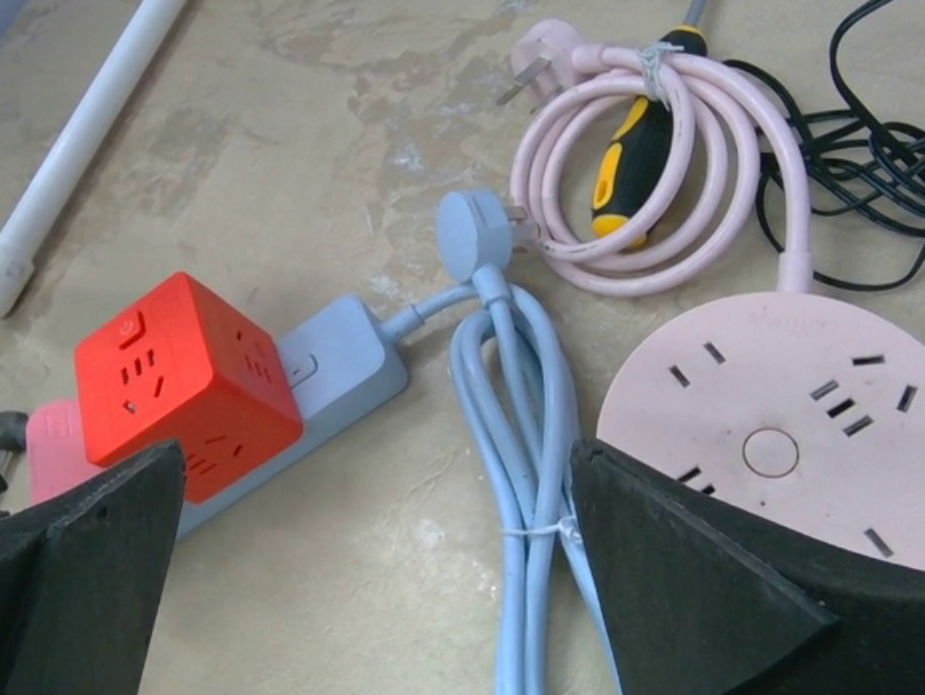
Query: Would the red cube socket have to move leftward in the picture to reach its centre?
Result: no
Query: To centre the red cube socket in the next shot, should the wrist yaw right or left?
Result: left
